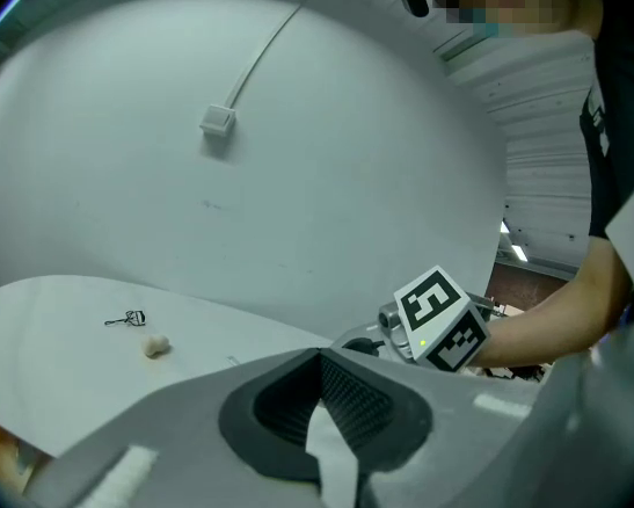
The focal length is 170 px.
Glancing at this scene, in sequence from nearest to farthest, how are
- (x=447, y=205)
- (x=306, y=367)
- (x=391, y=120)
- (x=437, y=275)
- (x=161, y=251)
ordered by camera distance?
(x=306, y=367) < (x=437, y=275) < (x=161, y=251) < (x=391, y=120) < (x=447, y=205)

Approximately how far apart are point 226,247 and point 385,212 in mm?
602

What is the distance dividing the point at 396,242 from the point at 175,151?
88.7 cm

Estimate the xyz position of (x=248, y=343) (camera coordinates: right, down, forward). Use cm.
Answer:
(-17.1, 22.3, 38.7)

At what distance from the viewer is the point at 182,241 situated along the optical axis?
0.47 m

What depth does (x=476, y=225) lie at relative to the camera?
920 millimetres

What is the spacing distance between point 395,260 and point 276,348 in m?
0.59

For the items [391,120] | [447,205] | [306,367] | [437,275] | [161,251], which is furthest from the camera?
[447,205]

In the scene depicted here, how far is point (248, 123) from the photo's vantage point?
1.560ft

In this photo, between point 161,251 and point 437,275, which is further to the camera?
point 161,251

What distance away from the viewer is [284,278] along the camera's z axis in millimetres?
592

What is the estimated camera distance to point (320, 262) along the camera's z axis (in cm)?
62.3

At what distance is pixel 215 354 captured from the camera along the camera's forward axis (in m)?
0.31

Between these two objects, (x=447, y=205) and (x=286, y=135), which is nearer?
(x=286, y=135)

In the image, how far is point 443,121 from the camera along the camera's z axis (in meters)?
0.72

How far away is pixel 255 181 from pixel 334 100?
43.6cm

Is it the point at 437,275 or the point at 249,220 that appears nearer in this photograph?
the point at 437,275

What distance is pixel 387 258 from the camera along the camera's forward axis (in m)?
0.71

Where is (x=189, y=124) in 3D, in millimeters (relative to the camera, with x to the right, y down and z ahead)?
(-405, -420, 416)

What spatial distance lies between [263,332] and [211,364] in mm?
188

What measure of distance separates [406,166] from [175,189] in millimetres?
878

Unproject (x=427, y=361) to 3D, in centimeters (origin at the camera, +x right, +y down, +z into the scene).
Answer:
(8.3, 8.0, 10.6)

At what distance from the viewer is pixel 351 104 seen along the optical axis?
564 mm
